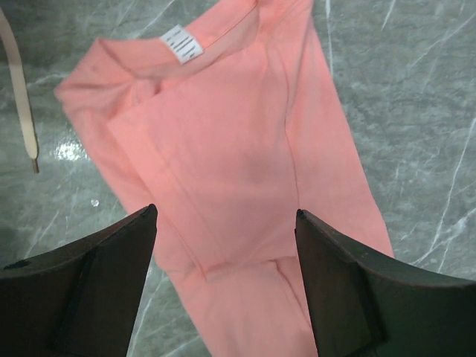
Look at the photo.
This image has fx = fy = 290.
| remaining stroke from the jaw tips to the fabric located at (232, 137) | 14 cm |
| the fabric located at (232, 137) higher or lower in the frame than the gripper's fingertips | higher |
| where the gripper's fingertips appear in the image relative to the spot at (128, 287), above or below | above |
